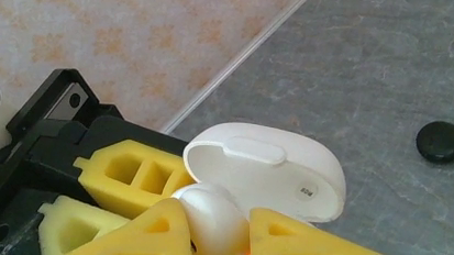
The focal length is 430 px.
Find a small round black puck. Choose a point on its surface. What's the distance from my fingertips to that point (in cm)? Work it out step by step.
Where the fingertips would meet: pixel (226, 228), depth ≈ 9.3 cm
Small round black puck: pixel (441, 142), depth ≈ 46.4 cm
Ahead = object depth - fingertip depth = 46.4 - 9.3 = 37.1 cm
Right of the fingertips ≈ 23.5 cm
Down from the fingertips ≈ 4.7 cm
Total distance = √(ahead² + right² + down²) = √(37.1² + 23.5² + 4.7²) = 44.2 cm
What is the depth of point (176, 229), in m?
0.079
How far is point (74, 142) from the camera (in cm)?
15.3
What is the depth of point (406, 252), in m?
0.433
